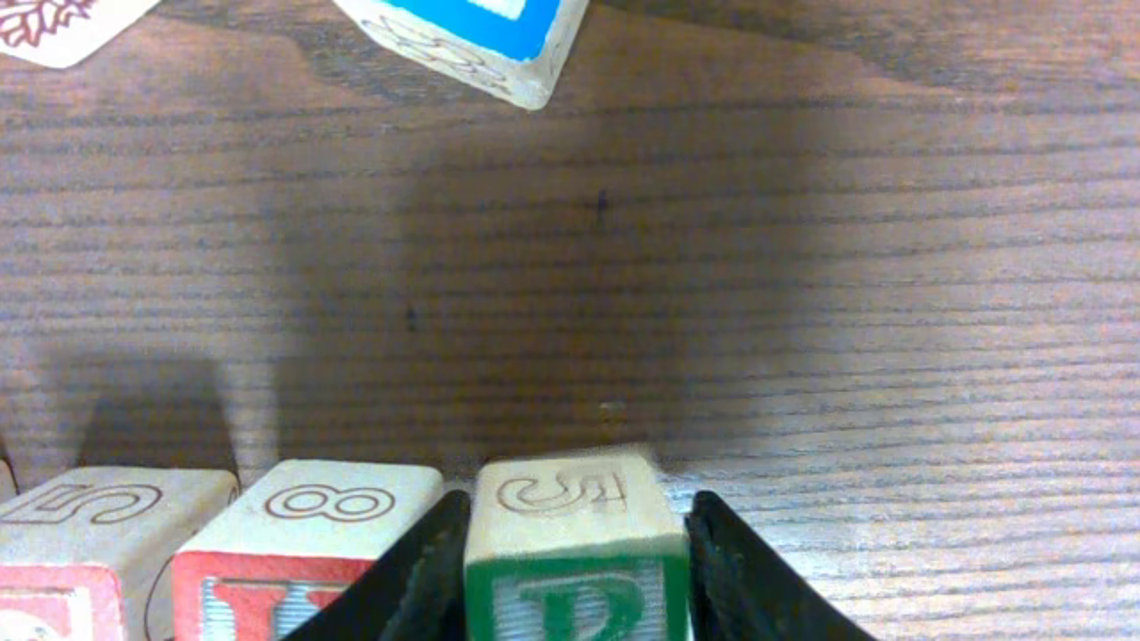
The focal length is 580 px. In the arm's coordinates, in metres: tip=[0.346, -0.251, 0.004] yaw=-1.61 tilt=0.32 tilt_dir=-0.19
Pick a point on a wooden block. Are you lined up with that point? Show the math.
Wooden block: pixel (576, 561)
Spot straight below the gripper: (568, 525)
Gap right in the image ≈ 0.000 m
Gap up in the image ≈ 0.007 m (as if seen from straight overhead; perspective puts the point's pixel below the landing spot)
Image right, in the arm's axes = (cos(yaw), sin(yaw)) = (cos(-1.61), sin(-1.61)) = (-0.039, -0.999)
Image up, in the arm's axes = (-sin(yaw), cos(yaw)) = (0.999, -0.039)
Move = gap right × image right + gap up × image up = 0.000 × (-0.039, -0.999) + 0.007 × (0.999, -0.039) = (0.007, 0.000) m
New position = tip + move = (0.346, -0.251) + (0.007, 0.000) = (0.353, -0.251) m
Distance to move = √(0.007² + 0.000²) = 0.007 m
Lined up (within 0.02 m)? 0.007 < 0.02, so yes
